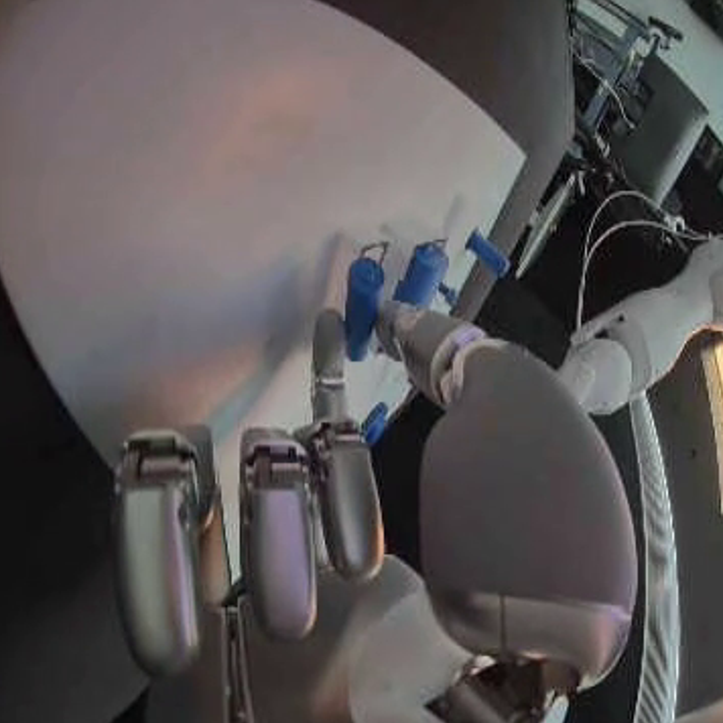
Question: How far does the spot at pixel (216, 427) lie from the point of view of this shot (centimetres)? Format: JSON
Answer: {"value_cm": 12.0}

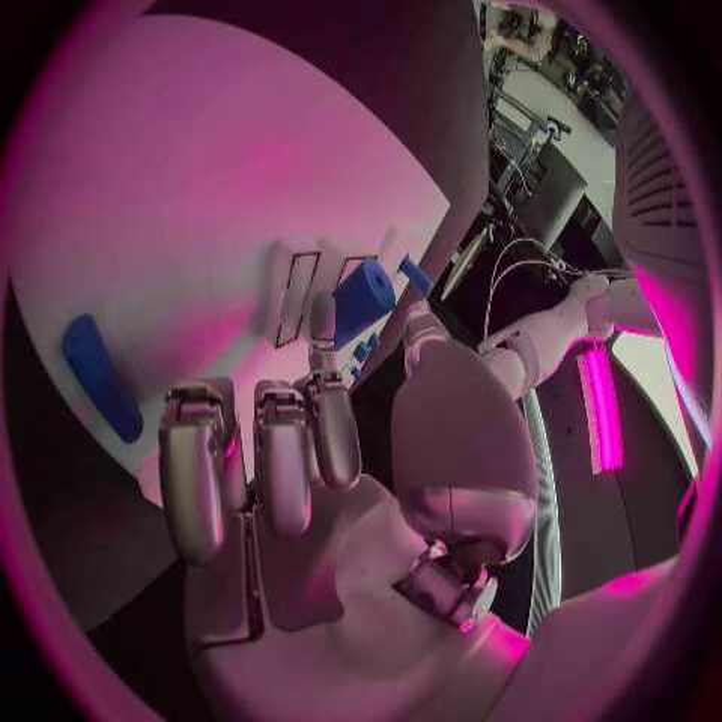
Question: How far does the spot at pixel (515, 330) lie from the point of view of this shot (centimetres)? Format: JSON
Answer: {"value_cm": 32.0}

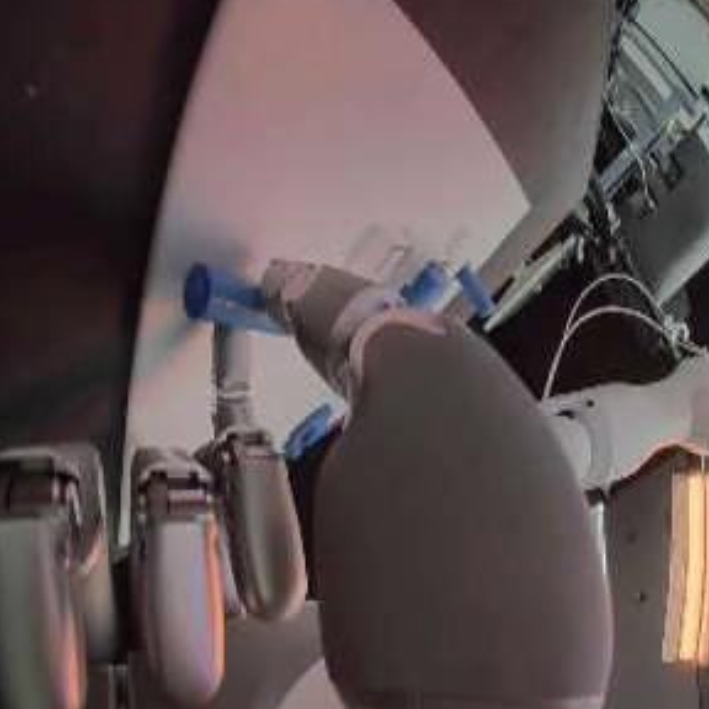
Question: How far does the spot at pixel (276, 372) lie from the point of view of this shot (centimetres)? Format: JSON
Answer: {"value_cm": 21.9}

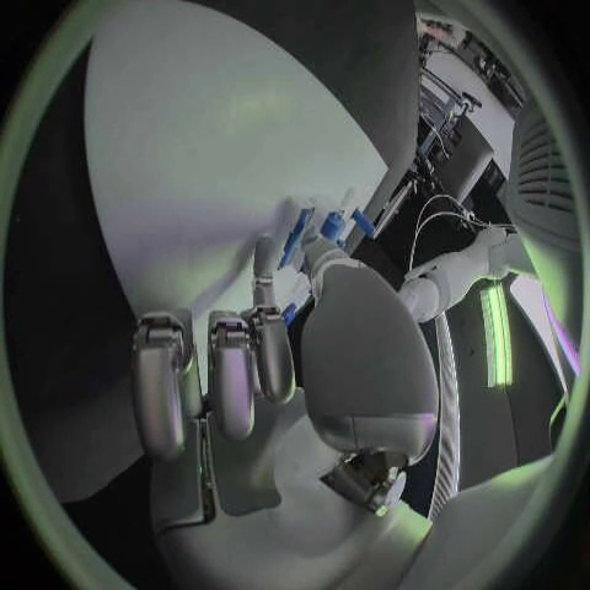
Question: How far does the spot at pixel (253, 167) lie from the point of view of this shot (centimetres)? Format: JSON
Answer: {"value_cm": 7.9}

